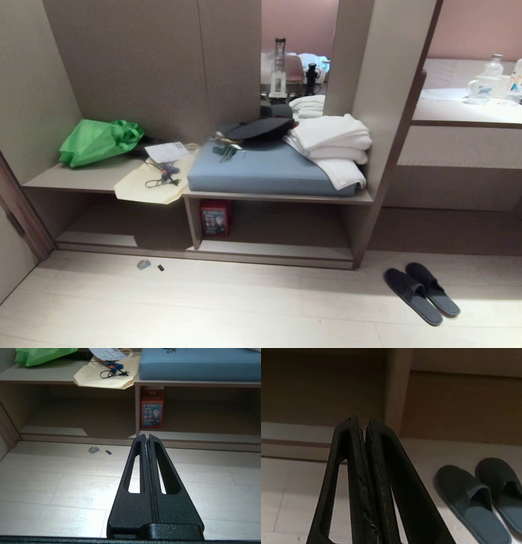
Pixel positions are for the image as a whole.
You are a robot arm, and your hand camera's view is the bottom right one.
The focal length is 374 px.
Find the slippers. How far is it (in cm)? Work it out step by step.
Location: (488, 503)
Opposite edges: (459, 520), (490, 493)
Apparent span = √((490 − 459)² + (520 − 493)²) = 41 px
Physical span ≈ 10.2 cm
Depth = focal length × physical span / apparent span = 374 × 10.2 / 41 = 93.0 cm
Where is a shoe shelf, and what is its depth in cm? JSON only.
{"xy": [286, 430], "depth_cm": 107.1}
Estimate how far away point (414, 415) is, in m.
1.24
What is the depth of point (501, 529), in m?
0.90
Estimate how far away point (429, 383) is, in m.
1.37
